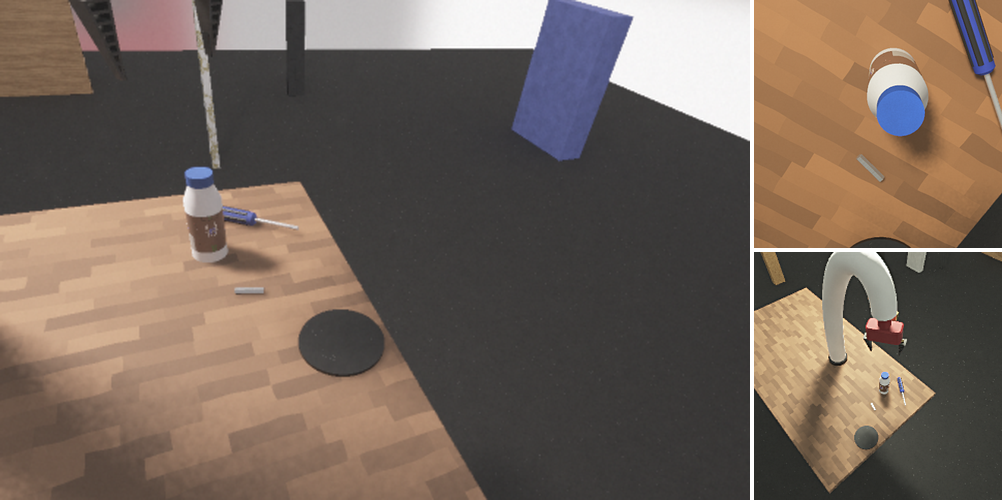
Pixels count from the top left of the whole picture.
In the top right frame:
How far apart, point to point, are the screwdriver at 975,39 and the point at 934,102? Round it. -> approx. 7 centimeters
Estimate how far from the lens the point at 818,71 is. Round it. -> approx. 34 centimeters
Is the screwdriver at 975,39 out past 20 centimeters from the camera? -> yep
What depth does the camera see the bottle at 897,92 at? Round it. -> approx. 23 centimeters
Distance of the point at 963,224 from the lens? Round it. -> approx. 40 centimeters
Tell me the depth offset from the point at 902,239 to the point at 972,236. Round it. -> approx. 110 centimeters
